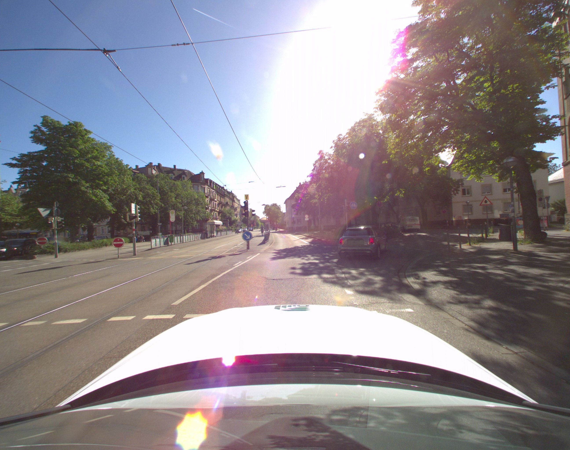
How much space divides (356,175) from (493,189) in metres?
30.2

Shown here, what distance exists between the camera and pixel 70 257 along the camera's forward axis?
15674 mm

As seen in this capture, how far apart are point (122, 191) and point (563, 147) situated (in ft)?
149

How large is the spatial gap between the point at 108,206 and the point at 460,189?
49498mm

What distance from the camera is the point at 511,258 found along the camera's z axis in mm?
7141

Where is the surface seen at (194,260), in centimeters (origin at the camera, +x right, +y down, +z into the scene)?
(-457, 177, 1035)

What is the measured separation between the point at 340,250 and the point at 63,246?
78.7 ft

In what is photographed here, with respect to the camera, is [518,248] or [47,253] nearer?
[518,248]

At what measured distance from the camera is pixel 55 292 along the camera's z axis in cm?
557

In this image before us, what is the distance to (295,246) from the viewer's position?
637 inches

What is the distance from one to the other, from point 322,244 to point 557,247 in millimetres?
12001

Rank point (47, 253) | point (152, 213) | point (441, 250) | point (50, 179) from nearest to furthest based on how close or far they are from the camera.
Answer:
point (441, 250), point (47, 253), point (50, 179), point (152, 213)

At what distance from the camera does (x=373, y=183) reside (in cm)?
1970

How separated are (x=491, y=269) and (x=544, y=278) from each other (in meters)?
1.22

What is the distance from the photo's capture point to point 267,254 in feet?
39.1

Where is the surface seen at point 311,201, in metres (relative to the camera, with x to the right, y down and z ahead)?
(5.37, -5.16, 50.74)

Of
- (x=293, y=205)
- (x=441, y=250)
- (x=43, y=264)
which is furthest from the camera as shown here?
(x=293, y=205)

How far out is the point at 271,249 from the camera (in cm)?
1453

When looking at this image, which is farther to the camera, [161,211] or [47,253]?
[161,211]

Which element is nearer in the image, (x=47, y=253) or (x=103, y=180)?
(x=47, y=253)

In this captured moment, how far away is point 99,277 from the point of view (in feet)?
24.5

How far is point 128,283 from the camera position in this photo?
20.8 ft

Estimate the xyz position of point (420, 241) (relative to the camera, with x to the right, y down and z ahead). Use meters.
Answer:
(9.12, 1.24, 14.82)
